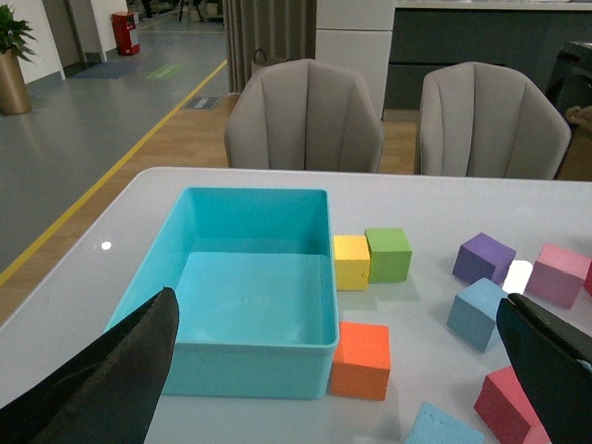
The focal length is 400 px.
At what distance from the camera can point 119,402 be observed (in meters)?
0.075

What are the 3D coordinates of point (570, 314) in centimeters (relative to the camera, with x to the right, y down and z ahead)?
(38.8, 13.1, 56.1)

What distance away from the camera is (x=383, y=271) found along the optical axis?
601 millimetres

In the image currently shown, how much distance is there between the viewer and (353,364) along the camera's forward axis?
1.366 ft

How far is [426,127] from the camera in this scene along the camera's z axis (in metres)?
1.010

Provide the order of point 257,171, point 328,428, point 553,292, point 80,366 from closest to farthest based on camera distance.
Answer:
point 80,366
point 328,428
point 553,292
point 257,171

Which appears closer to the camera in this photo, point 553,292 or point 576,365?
point 576,365

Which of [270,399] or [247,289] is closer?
[270,399]

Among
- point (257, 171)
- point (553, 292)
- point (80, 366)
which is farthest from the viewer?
point (257, 171)

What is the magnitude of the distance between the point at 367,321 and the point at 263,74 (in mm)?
710

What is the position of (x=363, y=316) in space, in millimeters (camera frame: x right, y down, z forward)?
(94, 131, 557)

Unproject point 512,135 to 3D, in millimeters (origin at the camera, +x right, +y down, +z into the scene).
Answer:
(564, -225, 1033)

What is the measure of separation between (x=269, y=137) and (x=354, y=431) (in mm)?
798

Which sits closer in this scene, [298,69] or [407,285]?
[407,285]

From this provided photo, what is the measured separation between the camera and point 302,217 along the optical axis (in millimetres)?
676

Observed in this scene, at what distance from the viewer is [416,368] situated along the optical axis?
486mm

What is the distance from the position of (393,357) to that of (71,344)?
16.19 inches

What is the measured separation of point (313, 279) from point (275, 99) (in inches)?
22.63

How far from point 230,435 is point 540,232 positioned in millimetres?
650

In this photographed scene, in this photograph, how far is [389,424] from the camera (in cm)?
42.7

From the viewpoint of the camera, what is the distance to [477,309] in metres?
0.490

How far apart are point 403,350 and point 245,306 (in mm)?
221

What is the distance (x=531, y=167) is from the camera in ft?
3.434
